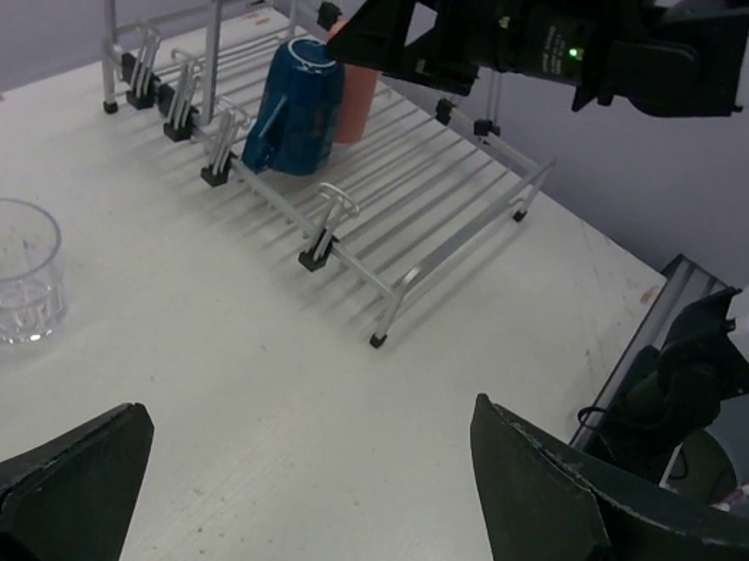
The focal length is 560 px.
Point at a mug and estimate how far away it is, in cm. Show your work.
Location: (289, 141)
Edge pixels: (280, 170), (321, 42)
Size in pixels = √((321 - 280)² + (170 - 42)²) = 134 px
Real size ≈ 12.3 cm
Depth = focal length · real size / size in pixels = 560 · 12.3 / 134 = 51.4 cm
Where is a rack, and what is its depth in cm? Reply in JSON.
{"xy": [401, 200], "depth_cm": 64.7}
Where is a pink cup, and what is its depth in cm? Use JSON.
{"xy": [352, 134], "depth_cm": 62.1}
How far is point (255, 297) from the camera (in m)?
0.540
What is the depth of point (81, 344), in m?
0.469
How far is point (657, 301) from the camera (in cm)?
67.5
